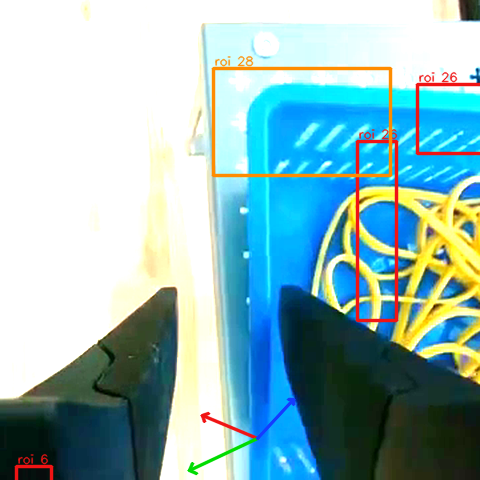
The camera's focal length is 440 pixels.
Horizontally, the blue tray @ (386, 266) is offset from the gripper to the right.
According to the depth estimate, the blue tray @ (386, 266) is 0.15 meters from the camera.
